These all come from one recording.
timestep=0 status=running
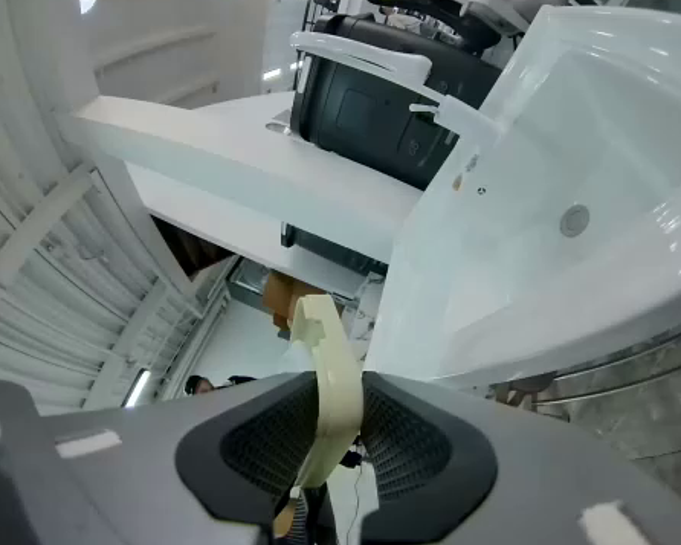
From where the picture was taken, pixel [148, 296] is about 233.7 cm away.
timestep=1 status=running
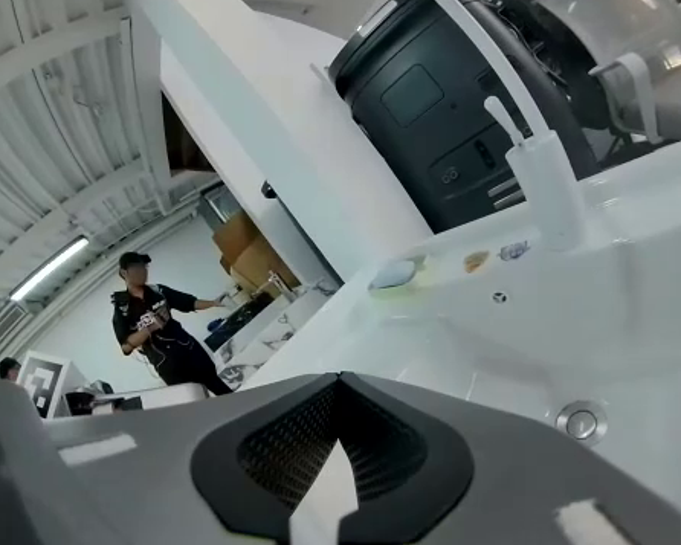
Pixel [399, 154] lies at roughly 63.2 cm from the camera.
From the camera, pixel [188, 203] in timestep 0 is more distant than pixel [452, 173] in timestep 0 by 117.4 cm.
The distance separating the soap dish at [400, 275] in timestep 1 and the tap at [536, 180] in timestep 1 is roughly 24.6 cm.
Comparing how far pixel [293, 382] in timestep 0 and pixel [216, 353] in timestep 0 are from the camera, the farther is pixel [216, 353] in timestep 0.
